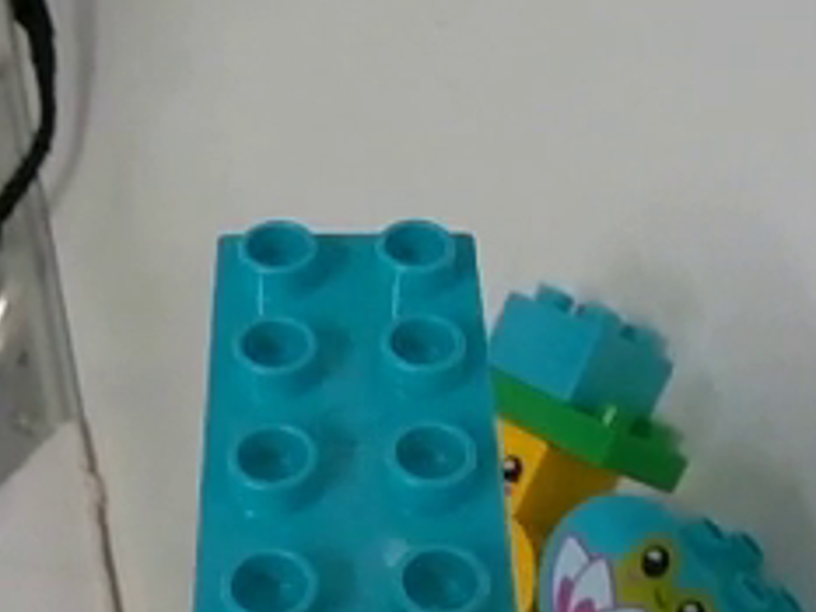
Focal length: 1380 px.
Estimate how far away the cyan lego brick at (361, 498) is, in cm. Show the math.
True span ≈ 3.1 cm
Opposite edges: (201, 498), (502, 498)
Apparent span = 502 - 201 = 301 px
Distance = focal length · true span / apparent span = 1380 · 3.1 / 301 = 14.2 cm
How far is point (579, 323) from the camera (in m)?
0.323
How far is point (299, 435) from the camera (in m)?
0.143
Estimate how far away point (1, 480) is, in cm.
52.8
